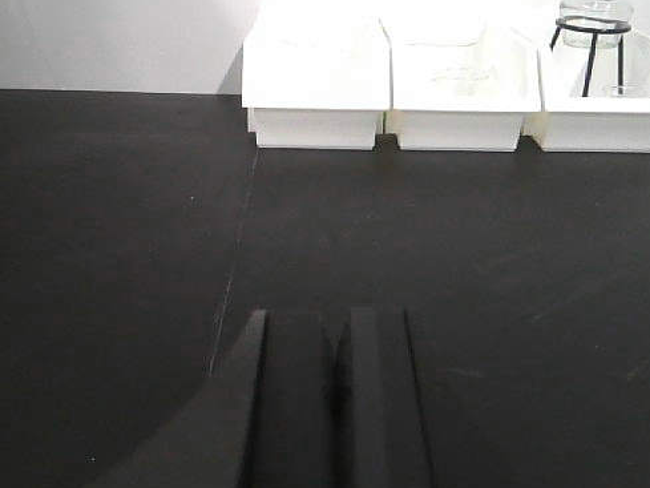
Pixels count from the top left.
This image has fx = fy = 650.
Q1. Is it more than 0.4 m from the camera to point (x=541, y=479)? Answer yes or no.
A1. No

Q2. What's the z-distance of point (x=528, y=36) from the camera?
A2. 0.711 m

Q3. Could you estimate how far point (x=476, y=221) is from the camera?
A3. 0.562 m

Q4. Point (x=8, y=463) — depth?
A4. 0.326 m

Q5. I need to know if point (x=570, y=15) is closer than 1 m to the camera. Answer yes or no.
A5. Yes

